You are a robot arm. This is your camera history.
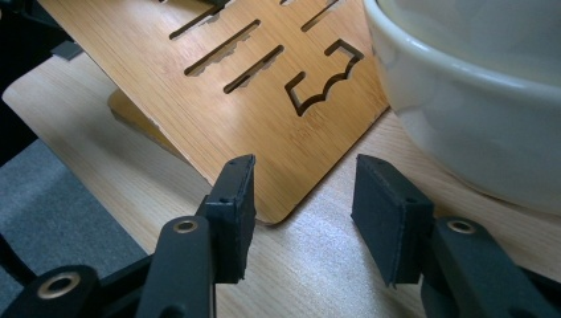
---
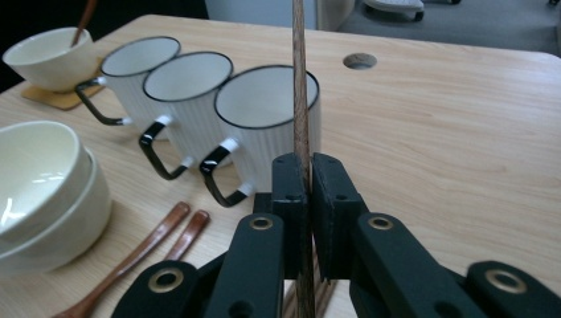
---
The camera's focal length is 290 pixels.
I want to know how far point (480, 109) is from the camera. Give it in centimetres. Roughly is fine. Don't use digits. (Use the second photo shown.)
thirty-three centimetres
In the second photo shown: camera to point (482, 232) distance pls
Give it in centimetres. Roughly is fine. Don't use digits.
twenty-three centimetres
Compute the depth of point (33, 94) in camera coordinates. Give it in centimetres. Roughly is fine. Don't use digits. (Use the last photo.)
forty-eight centimetres
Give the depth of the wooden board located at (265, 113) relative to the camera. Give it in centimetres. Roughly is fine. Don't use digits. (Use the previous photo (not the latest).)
twelve centimetres
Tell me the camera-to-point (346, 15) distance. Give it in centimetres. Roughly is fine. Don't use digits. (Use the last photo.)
one hundred eighty-nine centimetres
